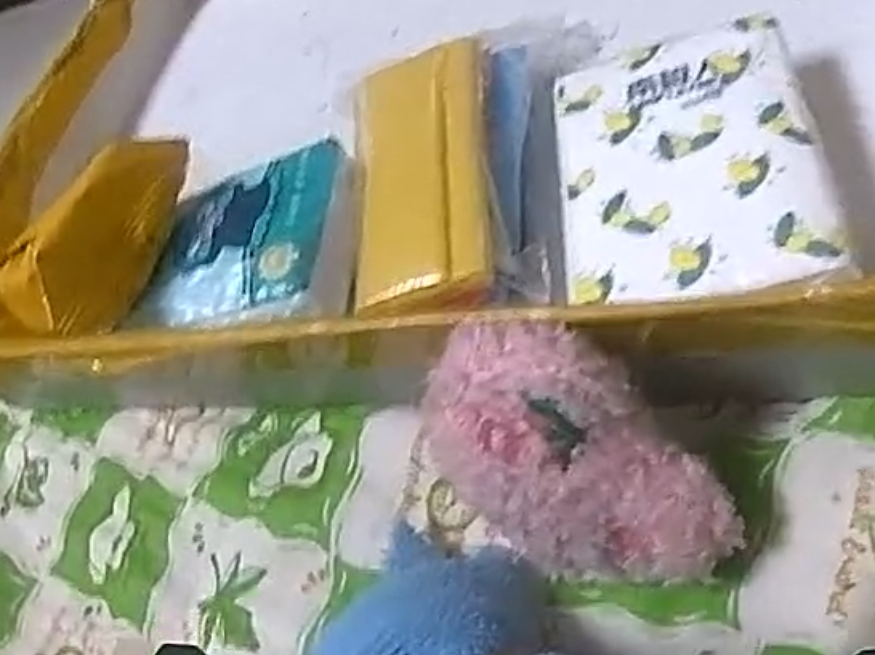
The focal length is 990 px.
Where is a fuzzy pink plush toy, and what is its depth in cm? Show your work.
Position in the image: (536, 428)
Edges: (448, 342), (685, 578)
Size in pixels = √((685 − 448)² + (578 − 342)²) = 334 px
Physical size ≈ 5.6 cm
Distance = focal length × physical size ÷ size in pixels = 990 × 5.6 ÷ 334 = 16.6 cm
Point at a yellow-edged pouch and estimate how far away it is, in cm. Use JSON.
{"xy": [72, 277], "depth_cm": 23.1}
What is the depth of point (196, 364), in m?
0.212
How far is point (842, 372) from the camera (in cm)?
17.0
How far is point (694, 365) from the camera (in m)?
0.175
